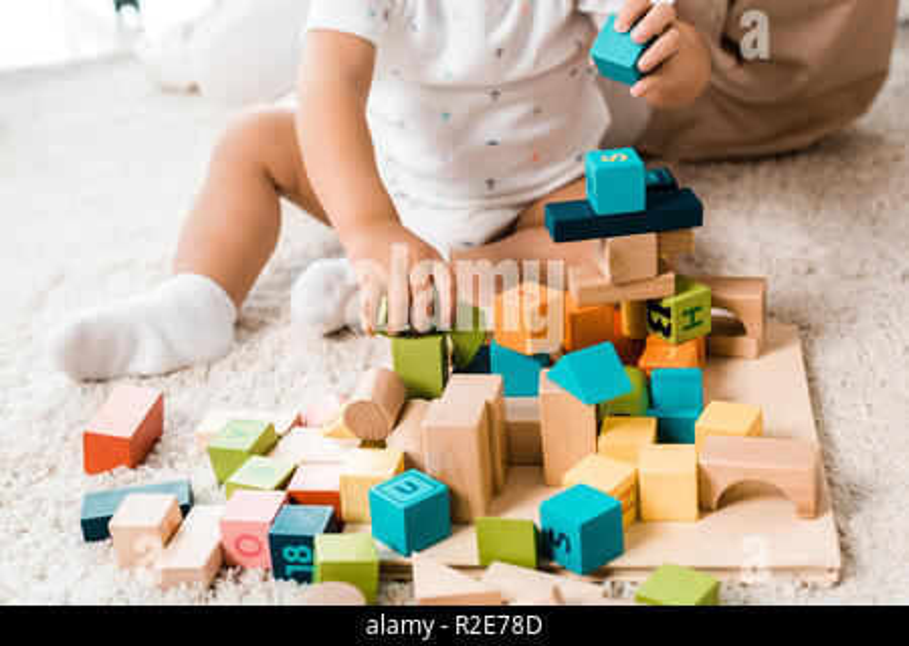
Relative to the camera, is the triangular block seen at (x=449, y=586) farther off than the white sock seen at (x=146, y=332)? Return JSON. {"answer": false}
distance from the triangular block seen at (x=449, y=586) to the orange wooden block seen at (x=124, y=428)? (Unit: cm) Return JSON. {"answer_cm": 22.7}
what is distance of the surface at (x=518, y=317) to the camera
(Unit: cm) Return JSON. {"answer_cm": 87.4}
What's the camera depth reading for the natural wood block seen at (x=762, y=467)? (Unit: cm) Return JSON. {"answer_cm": 78.6}
